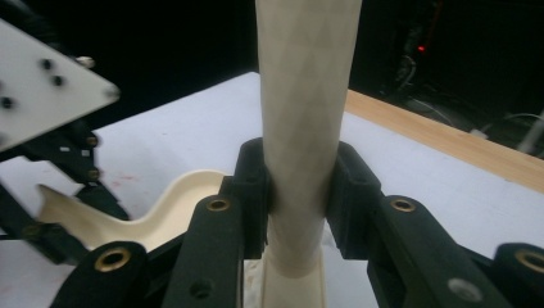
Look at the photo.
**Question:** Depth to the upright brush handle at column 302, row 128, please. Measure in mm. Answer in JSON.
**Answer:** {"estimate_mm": 73}

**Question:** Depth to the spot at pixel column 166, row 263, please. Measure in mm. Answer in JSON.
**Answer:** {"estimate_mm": 68}

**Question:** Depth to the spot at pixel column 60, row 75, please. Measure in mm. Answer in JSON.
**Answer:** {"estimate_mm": 118}

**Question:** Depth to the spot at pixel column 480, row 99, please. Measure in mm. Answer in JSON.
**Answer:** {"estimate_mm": 1467}

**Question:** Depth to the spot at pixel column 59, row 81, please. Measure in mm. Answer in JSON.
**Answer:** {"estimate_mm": 117}

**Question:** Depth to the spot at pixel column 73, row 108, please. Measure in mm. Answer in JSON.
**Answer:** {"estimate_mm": 122}

